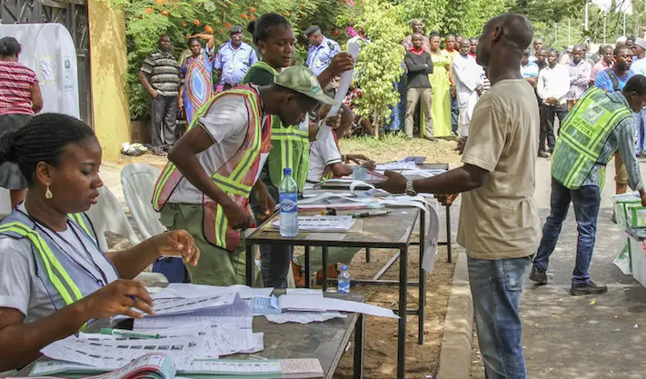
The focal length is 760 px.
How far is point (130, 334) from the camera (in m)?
2.311
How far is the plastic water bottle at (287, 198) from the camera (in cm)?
374.6
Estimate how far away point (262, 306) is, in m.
2.658
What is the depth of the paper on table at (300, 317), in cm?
255.9
